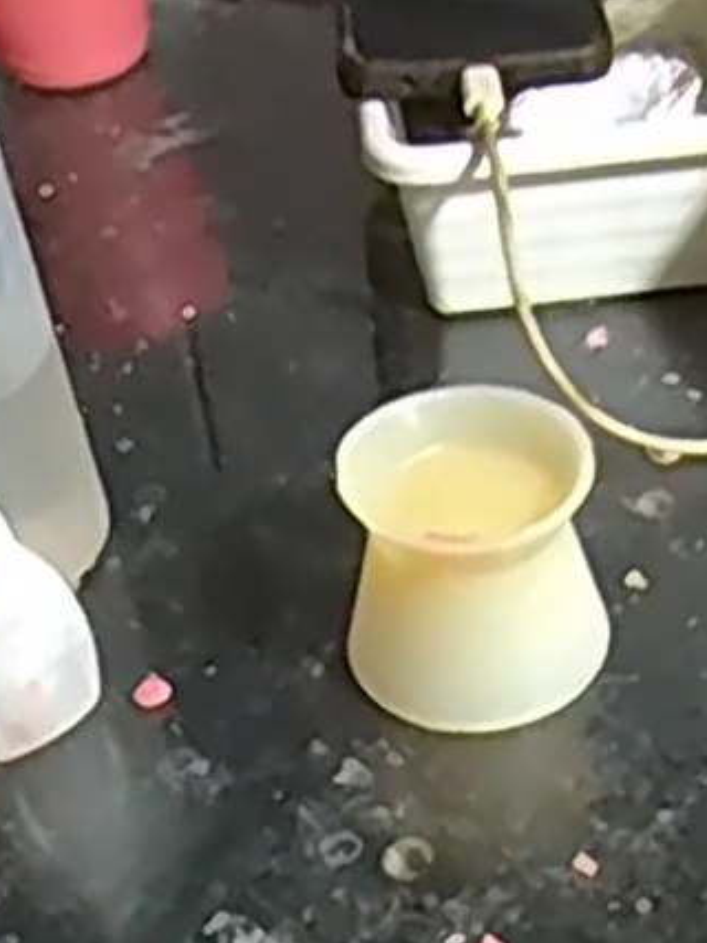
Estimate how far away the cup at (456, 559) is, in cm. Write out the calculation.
Endpoints: (472, 385), (472, 735)
Real size ≈ 8.0 cm
Size in pixels = 735 - 385 = 350 px
Focal length ≈ 1680 px
Distance from the camera = focal length * real size / size in pixels = 1680 * 8.0 / 350 = 38.4 cm
